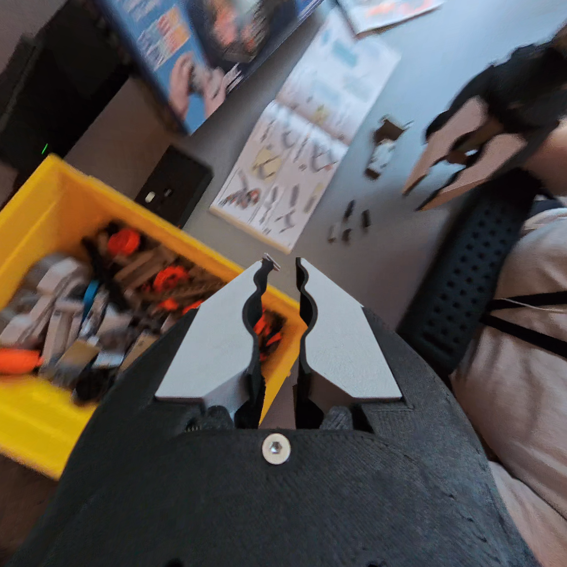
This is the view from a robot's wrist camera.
closer to viewer point (100, 293) vs point (246, 259) - point (100, 293)
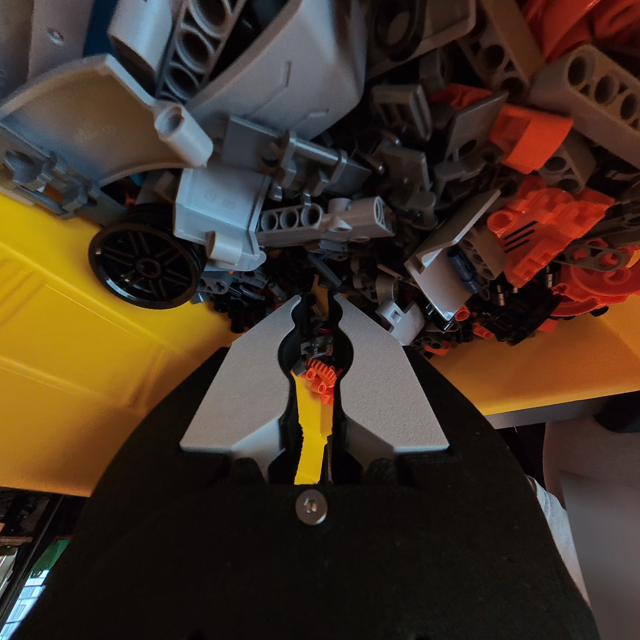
closer to viewer point (226, 16) vs point (302, 409) - point (226, 16)
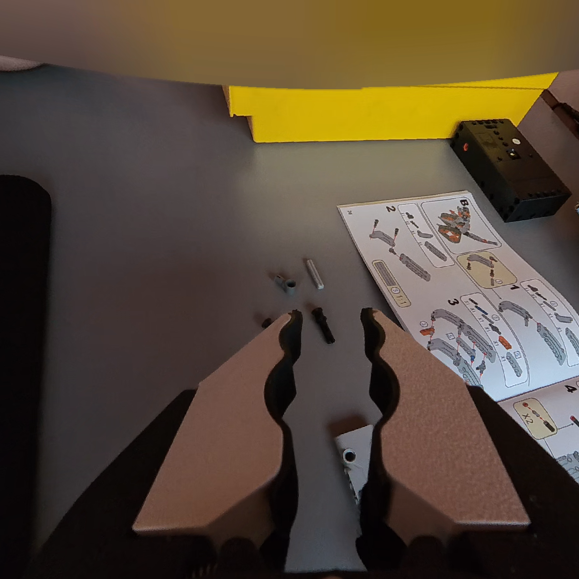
closer to viewer point (352, 454) vs point (443, 482) - point (443, 482)
